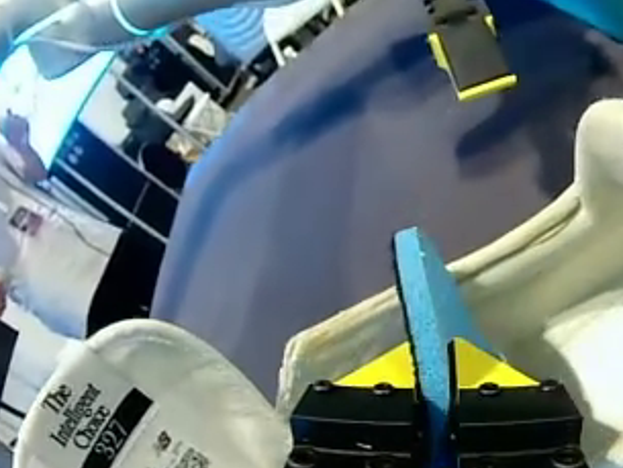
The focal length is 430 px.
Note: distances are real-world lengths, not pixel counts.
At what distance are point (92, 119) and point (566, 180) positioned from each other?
3.374 m

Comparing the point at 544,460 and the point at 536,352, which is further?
the point at 536,352

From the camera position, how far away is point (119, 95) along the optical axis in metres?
3.636

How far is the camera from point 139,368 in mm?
110

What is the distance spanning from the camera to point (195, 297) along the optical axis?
20.03 inches

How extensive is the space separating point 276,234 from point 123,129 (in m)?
3.541

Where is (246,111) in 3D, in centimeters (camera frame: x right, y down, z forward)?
(-13.7, -23.5, 82.6)

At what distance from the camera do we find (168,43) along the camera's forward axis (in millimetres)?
4455

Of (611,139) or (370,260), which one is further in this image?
(370,260)

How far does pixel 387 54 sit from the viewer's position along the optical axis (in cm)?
45.8

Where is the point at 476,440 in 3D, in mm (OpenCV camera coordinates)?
(29, 41, 72)

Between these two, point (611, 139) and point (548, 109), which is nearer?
point (611, 139)

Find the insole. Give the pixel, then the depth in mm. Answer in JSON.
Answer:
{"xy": [415, 297], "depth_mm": 111}

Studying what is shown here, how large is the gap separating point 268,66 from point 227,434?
3.523 m

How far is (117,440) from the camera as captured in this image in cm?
10.7

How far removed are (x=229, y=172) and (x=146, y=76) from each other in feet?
14.157

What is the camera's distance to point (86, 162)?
266.8 cm

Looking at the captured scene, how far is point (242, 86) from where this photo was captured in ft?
16.181
